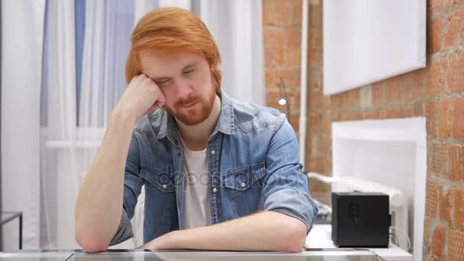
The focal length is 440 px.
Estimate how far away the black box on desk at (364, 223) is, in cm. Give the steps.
Endpoints: (331, 220), (391, 220)
Real size ~ 23.6 cm
Apparent size = 391 - 331 = 60 px
Distance = focal length * real size / apparent size = 440 * 23.6 / 60 = 173.1 cm
